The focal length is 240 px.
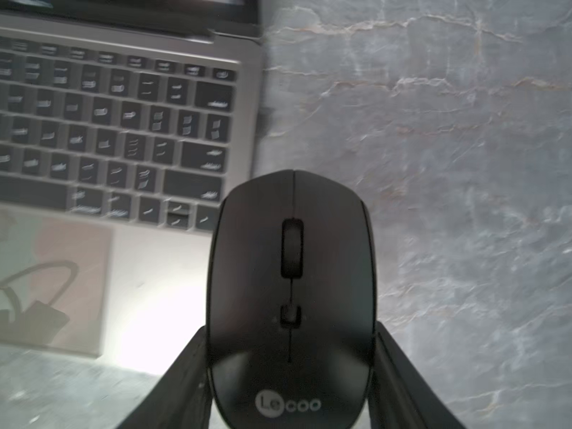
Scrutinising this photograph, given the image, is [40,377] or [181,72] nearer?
[181,72]

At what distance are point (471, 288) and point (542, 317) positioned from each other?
5.4cm

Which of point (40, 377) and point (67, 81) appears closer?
point (67, 81)

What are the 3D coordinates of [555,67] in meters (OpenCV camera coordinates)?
(0.186, -0.094, 0.161)

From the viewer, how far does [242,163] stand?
0.160m

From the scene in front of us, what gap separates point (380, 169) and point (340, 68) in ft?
0.230

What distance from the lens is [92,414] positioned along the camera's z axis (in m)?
0.178

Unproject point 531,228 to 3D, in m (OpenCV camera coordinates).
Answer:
(0.173, 0.009, 0.167)

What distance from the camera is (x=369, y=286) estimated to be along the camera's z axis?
0.072m

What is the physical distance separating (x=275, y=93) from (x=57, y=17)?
15.0 centimetres

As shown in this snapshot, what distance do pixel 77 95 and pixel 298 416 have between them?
20.8 centimetres

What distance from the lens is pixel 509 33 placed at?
0.524 ft

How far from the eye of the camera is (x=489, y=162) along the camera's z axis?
16.5 cm

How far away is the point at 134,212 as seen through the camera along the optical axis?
0.161 m

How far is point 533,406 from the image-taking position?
17.4 cm

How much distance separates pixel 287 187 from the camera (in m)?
0.079
